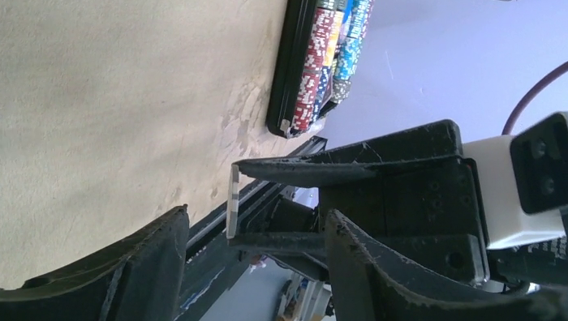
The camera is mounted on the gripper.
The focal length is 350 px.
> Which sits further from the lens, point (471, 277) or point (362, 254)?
point (471, 277)
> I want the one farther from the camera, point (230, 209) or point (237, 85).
point (237, 85)
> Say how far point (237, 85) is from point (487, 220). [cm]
approximately 24.2 centimeters
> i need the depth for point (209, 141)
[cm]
approximately 32.6 centimeters
